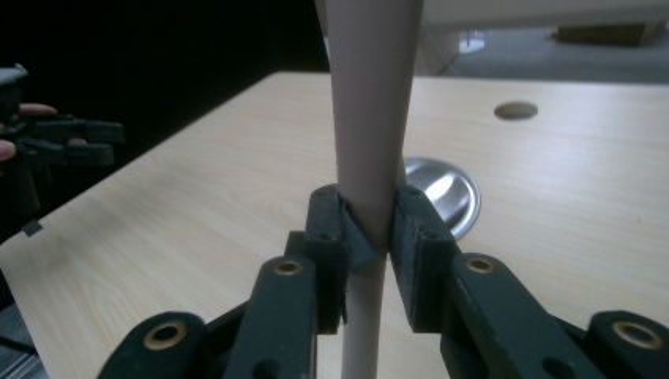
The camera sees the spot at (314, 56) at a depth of 1502 millimetres.
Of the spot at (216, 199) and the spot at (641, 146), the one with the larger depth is the spot at (216, 199).
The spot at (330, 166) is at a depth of 432 millimetres.
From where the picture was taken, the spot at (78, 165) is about 379 millimetres away.
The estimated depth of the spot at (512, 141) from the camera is 379 millimetres.
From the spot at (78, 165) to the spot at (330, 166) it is 286 millimetres.
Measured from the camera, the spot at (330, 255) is 72 millimetres away.
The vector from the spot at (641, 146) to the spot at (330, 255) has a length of 391 millimetres.
